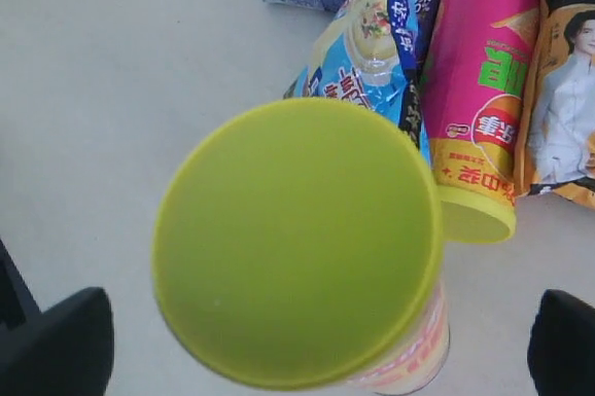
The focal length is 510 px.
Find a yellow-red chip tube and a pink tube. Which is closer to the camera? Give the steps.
Yellow-red chip tube: at (298, 240), depth ≈ 11.4 cm
Pink tube: at (480, 76), depth ≈ 29.0 cm
Compare the depths: 11.4 < 29.0
Closer to the camera: yellow-red chip tube
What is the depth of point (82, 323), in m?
0.105
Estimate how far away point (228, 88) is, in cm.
41.2
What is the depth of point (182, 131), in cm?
40.6
